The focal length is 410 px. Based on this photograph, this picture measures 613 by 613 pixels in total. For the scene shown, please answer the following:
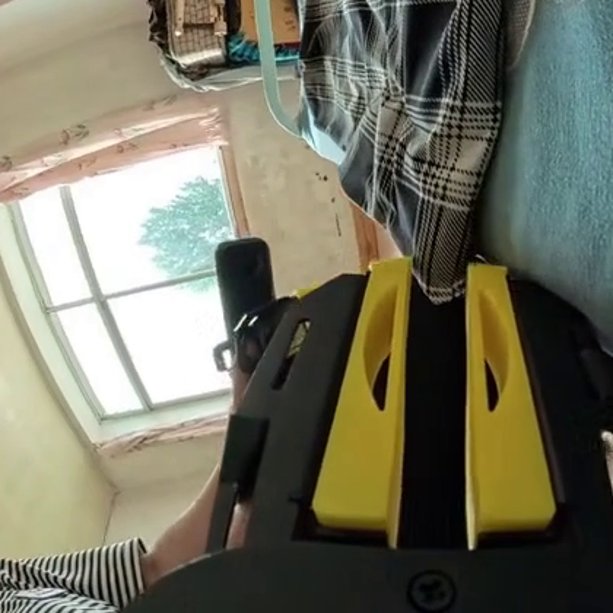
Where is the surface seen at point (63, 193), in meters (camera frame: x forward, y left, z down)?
(3.695, 2.457, -1.033)

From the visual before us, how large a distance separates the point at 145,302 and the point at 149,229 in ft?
2.69

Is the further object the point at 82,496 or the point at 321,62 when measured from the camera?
the point at 82,496

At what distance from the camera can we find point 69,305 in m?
4.27

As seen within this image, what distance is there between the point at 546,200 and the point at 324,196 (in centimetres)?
371.0

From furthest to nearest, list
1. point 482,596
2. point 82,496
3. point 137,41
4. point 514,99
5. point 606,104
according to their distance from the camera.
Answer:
point 82,496
point 137,41
point 514,99
point 606,104
point 482,596

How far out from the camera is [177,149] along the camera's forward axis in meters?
3.41

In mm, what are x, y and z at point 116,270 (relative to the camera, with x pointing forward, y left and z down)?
(4144, 2007, -339)

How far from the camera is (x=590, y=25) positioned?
95 mm

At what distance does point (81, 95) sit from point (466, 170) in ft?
12.96

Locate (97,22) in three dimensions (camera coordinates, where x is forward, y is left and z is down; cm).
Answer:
(263.0, 181.7, -212.3)

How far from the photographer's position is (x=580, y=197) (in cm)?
12.2

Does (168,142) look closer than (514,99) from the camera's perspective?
No

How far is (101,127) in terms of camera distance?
3212 mm

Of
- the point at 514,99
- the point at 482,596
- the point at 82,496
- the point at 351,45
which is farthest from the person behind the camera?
the point at 82,496

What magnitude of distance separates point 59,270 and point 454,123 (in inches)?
188.58

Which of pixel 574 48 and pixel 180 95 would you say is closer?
pixel 574 48

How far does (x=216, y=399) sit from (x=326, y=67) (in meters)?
4.70

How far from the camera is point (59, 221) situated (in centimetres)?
383.4

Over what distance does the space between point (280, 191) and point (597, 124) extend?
372.9 cm

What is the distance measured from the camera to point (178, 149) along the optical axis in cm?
341.2

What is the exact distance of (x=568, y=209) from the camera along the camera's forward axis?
0.428 feet

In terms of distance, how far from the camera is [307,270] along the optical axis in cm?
406.4
